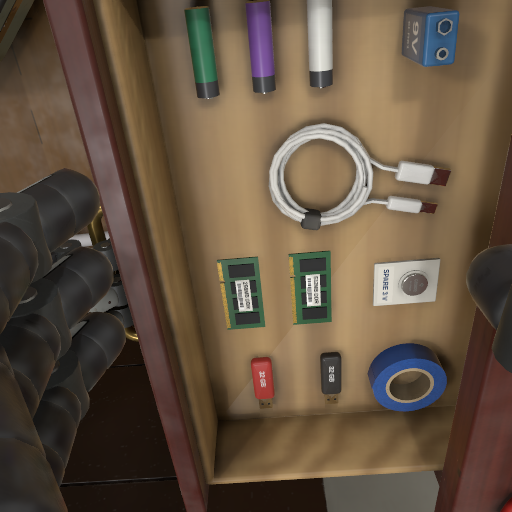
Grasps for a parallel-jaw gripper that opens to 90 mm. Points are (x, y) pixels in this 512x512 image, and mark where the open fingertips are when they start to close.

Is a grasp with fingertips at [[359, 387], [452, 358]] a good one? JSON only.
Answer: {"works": true}

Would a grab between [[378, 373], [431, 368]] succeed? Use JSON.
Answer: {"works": false, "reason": "too_narrow"}

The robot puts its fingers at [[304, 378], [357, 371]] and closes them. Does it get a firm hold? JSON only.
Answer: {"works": true}

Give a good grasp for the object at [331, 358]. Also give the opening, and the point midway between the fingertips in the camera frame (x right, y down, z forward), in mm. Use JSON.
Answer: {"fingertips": [[308, 379], [353, 376]], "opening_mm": 41, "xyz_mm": [67, 108, 423]}

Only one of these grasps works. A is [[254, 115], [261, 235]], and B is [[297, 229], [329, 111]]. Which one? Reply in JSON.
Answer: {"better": "B", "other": "slips"}

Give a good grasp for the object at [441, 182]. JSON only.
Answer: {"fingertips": [[320, 232], [337, 110]]}

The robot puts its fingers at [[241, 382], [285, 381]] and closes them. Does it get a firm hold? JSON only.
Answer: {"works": true}

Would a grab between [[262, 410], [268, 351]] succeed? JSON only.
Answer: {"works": false, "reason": "blocked"}

